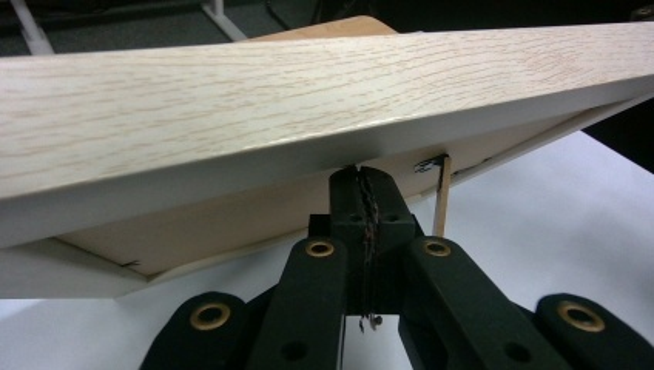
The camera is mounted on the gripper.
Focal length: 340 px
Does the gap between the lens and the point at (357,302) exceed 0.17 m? nope
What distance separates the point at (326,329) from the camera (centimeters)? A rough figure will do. about 5 cm
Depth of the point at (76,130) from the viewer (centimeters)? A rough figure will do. about 6 cm
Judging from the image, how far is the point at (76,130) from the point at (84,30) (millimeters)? about 1808 mm
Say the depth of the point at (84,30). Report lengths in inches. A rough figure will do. about 56 in
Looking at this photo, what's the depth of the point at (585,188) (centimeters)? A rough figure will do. about 35 cm
